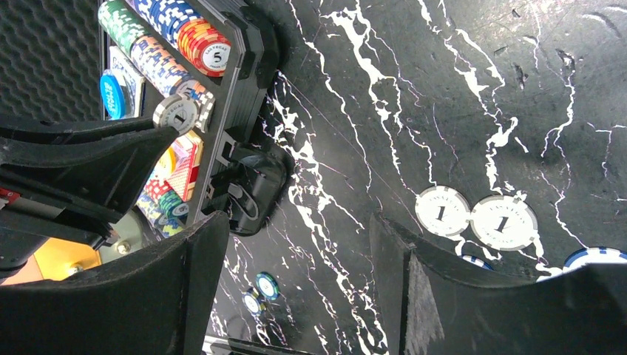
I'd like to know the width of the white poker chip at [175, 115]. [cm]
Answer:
The white poker chip at [175, 115] is approximately 3.4 centimetres in width.
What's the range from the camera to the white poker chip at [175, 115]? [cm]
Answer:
In this image, the depth of the white poker chip at [175, 115] is roughly 25.7 centimetres.
